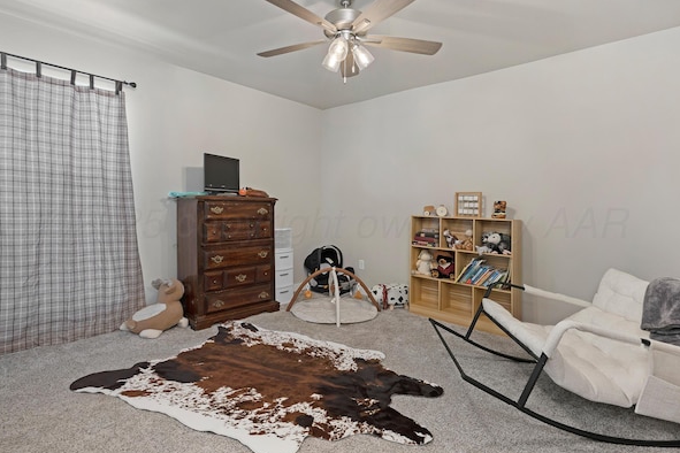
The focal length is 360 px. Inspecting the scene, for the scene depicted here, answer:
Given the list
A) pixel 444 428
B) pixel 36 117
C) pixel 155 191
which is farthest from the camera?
pixel 155 191

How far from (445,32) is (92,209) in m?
3.31

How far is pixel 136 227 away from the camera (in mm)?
3444

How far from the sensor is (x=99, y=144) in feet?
10.3

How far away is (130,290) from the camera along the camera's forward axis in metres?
3.35

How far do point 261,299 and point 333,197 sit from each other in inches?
75.9

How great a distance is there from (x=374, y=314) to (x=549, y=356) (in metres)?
2.22

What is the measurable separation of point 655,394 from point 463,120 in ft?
9.84

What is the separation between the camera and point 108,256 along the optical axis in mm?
3195

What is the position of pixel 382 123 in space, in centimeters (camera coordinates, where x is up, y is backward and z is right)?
(132, -465, 54)

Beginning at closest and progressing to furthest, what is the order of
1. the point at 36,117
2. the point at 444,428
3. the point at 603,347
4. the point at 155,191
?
1. the point at 444,428
2. the point at 603,347
3. the point at 36,117
4. the point at 155,191

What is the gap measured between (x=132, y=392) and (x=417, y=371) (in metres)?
1.84

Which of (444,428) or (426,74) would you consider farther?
(426,74)

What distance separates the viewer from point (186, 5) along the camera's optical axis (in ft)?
8.36

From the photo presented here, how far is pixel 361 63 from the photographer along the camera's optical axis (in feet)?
8.06

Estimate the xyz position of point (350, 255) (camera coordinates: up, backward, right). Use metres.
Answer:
(-0.41, -5.05, 0.14)

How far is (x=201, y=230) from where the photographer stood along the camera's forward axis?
11.2 ft

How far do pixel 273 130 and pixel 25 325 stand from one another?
3195mm

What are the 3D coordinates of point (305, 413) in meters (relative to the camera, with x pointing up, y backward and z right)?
(-1.05, -2.03, -0.19)

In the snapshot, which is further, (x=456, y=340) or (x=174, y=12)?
(x=456, y=340)

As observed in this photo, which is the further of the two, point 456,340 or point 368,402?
point 456,340

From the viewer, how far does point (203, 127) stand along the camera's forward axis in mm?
3959

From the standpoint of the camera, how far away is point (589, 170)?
3263 millimetres
